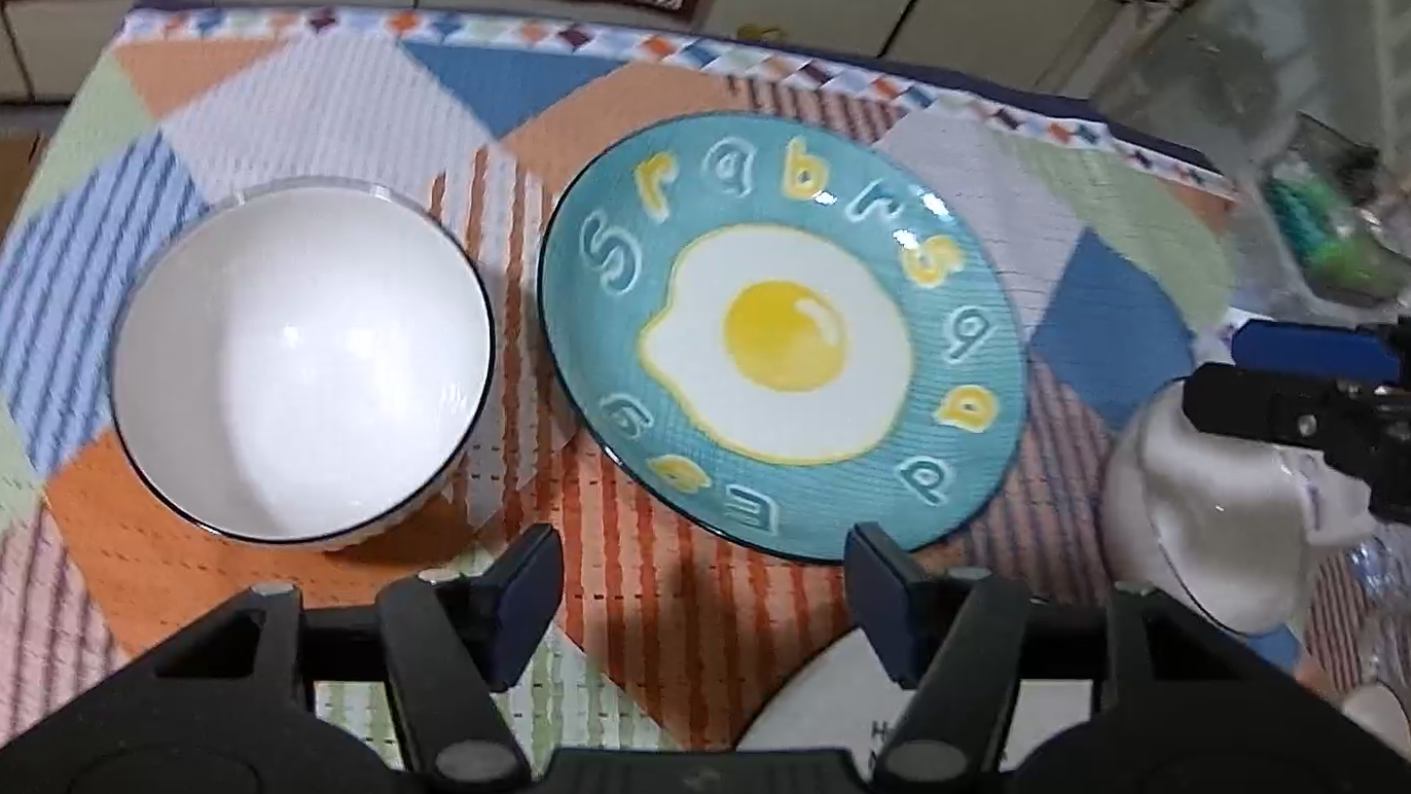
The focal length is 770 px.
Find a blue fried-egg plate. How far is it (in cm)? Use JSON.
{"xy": [775, 326], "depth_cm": 30.2}
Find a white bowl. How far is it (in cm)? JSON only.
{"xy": [301, 359], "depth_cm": 23.5}
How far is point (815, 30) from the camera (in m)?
1.18
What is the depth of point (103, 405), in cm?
21.7
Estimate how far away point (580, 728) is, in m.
0.22
